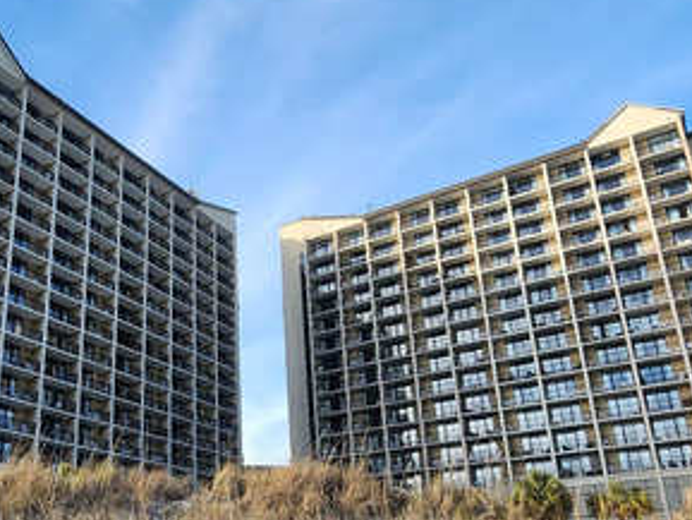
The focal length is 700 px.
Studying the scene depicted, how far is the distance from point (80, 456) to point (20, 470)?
32597 mm

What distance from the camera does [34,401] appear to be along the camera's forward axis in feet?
140

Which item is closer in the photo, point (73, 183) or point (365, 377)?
point (73, 183)

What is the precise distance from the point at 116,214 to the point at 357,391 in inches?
1105

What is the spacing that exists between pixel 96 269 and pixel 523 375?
1400 inches

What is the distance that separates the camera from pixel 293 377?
239 ft

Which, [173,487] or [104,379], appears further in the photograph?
[104,379]

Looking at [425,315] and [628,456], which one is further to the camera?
[425,315]

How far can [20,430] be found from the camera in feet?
133

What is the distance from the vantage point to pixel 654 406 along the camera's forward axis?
54.0m

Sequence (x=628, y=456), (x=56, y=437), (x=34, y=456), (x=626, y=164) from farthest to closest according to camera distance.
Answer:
(x=626, y=164), (x=628, y=456), (x=56, y=437), (x=34, y=456)

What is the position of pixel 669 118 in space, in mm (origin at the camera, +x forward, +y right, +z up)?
(63260, 24891, 10500)

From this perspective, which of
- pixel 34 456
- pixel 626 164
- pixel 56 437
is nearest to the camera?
pixel 34 456

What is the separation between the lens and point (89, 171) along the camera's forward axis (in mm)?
56769

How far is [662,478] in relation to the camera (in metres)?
50.9

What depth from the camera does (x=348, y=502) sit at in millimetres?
16902

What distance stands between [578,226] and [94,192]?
132 feet

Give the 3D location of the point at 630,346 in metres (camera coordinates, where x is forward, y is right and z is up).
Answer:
(56.72, 20.85, -7.04)

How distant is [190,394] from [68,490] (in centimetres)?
4435

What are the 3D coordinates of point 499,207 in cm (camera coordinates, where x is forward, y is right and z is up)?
(6777, 1302, 412)

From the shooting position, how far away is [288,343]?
74.2 meters

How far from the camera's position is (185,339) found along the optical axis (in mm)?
61824

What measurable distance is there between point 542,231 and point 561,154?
7.02 m
